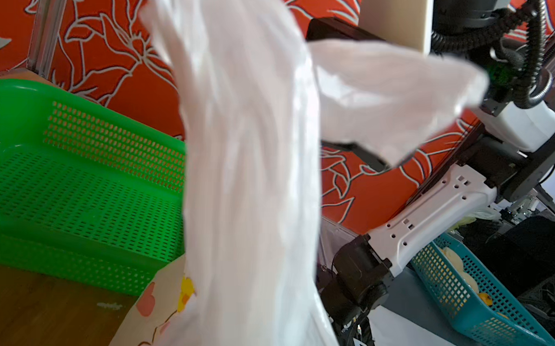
1. Compare the depth of the spot at pixel (120, 245) and the spot at pixel (315, 294). Which is farther?
The spot at pixel (120, 245)
2. How far away from the viewer does the spot at pixel (378, 241) sit?
Roughly 48.6 cm
3. Does the spot at pixel (151, 178) fall at a range of less than 20 cm from the camera?
No
